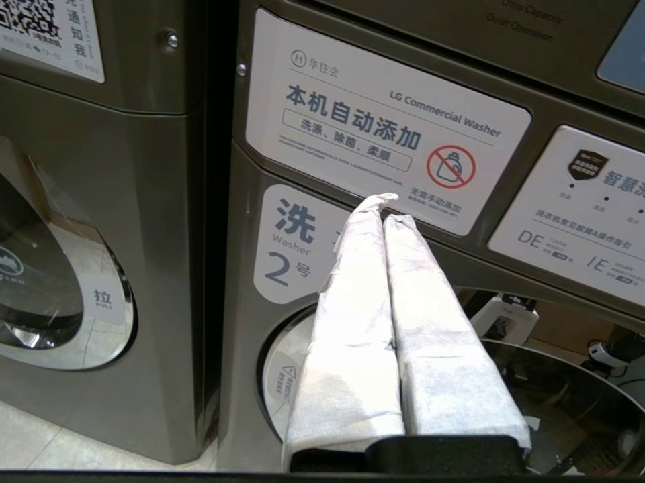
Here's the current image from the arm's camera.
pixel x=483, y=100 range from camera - 12 inches
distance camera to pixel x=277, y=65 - 14 inches
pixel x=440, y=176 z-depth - 13 inches
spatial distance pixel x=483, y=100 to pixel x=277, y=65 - 6 inches
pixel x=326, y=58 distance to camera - 13 inches
